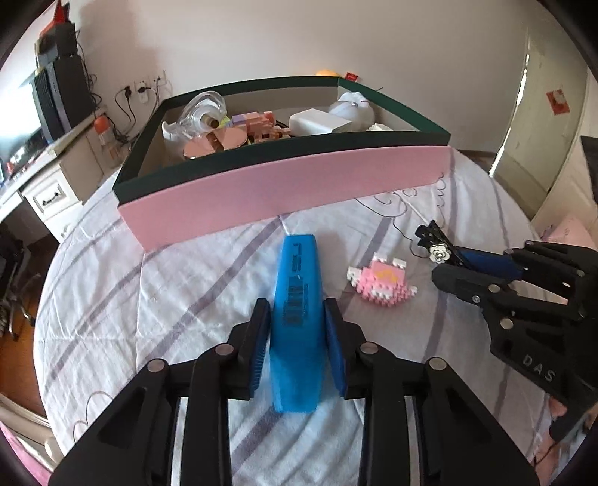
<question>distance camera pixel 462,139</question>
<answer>164 cm</answer>
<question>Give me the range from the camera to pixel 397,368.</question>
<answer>6 cm</answer>
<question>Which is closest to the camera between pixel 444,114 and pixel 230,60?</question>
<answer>pixel 230,60</answer>
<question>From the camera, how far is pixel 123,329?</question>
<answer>10 cm</answer>
